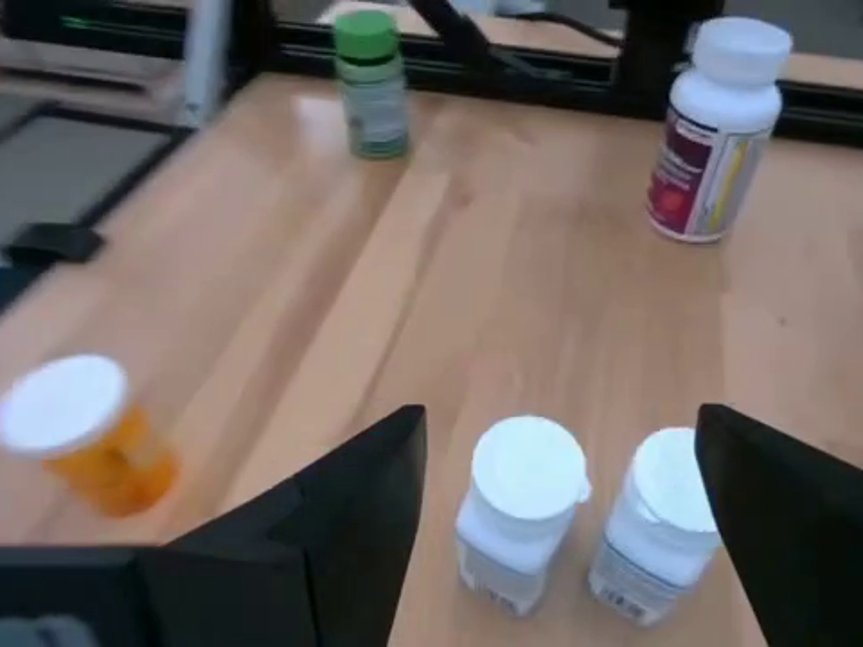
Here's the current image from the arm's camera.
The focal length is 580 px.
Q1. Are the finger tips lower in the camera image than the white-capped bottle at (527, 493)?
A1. No

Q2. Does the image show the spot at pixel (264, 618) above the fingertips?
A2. No

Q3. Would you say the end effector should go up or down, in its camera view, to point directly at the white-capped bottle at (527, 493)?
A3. Down

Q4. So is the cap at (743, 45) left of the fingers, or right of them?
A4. Right

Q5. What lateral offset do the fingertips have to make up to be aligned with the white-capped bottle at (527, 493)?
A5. Left: 0.3 cm

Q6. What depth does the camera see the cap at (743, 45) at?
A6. 32.2 cm

